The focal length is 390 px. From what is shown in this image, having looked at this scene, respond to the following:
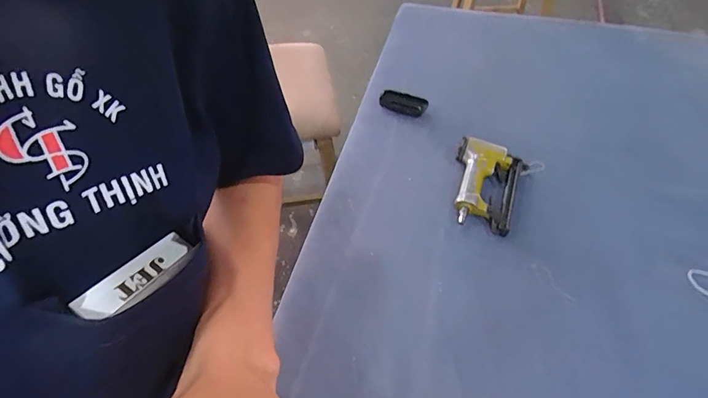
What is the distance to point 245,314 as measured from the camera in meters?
0.255

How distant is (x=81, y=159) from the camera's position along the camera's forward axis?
0.166 meters

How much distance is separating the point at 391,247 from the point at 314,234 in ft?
0.460

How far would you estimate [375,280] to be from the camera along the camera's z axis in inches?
25.21

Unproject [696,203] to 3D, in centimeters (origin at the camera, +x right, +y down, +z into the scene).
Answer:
(67.9, 0.9, 77.6)

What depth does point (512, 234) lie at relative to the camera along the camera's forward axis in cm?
69.3

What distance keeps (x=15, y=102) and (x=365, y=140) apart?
2.342ft

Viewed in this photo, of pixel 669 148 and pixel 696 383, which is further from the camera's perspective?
pixel 669 148

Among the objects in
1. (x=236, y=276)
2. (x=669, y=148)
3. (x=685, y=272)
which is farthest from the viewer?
(x=669, y=148)

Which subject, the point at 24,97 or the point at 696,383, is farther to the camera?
the point at 696,383

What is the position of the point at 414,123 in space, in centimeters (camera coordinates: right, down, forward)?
(13.6, -16.9, 87.7)

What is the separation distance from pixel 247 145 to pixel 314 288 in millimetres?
369

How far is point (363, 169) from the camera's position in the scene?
0.785 m

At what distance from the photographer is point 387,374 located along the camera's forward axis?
55.1cm

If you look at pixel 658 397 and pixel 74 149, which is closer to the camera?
pixel 74 149

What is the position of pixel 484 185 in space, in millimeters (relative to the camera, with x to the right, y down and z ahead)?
(263, -28, 788)

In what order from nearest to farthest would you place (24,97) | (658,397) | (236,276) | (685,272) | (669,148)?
1. (24,97)
2. (236,276)
3. (658,397)
4. (685,272)
5. (669,148)

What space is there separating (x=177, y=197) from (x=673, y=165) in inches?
53.44

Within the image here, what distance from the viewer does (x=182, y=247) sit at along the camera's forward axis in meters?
0.213

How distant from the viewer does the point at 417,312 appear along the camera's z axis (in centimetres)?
60.8

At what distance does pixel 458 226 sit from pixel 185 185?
0.570 meters

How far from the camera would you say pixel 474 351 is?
1.876 feet

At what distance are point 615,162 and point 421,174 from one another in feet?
2.965
